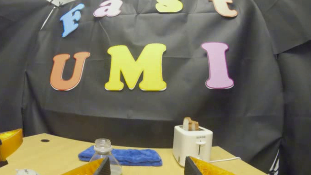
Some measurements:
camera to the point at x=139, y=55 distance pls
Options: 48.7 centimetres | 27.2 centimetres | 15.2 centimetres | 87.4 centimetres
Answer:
87.4 centimetres
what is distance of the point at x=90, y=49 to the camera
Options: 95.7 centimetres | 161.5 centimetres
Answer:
95.7 centimetres
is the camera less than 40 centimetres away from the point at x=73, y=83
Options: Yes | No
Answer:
No
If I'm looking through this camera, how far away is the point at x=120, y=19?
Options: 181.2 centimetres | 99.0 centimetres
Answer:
99.0 centimetres
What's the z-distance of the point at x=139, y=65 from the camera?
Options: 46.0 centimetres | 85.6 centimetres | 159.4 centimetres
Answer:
85.6 centimetres
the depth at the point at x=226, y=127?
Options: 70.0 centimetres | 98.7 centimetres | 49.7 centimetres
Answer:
70.0 centimetres
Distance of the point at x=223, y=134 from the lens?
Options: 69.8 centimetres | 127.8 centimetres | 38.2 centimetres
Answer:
69.8 centimetres
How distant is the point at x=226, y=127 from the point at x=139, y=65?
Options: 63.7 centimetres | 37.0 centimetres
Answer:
63.7 centimetres
